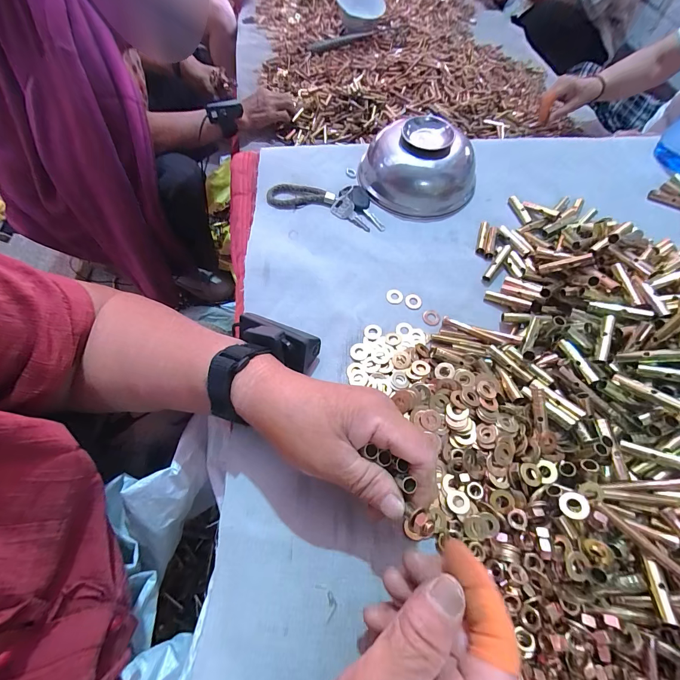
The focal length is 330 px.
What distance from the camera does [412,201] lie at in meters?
0.390

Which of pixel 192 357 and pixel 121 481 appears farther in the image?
pixel 121 481

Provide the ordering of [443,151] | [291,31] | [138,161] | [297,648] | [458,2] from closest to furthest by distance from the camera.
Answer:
1. [297,648]
2. [443,151]
3. [138,161]
4. [291,31]
5. [458,2]

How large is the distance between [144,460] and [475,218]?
451 millimetres

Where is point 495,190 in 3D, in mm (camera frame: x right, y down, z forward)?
(197, -190, 423)

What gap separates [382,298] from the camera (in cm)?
33.7

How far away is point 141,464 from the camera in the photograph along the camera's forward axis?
1.098ft

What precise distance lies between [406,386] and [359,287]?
114 mm

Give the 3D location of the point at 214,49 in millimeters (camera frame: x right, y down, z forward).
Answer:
(-408, -942, 1083)

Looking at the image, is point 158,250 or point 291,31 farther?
point 291,31

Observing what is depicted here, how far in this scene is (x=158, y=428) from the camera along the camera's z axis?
331 millimetres

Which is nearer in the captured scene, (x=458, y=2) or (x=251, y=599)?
(x=251, y=599)

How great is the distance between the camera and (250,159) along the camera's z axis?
41.4 cm

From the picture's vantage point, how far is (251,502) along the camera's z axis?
0.819ft

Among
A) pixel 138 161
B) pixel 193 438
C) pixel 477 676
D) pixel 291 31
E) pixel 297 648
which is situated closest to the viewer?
pixel 477 676

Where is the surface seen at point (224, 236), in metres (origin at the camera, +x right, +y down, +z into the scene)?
(-0.369, -0.330, 1.069)

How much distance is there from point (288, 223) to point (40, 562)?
343 mm

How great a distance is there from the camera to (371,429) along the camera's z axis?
0.655 feet

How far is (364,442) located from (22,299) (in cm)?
24.7

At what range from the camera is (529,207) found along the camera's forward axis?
15.76 inches

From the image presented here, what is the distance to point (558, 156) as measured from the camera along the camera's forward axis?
448mm

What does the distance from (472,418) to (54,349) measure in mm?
315

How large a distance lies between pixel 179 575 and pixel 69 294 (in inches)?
18.64
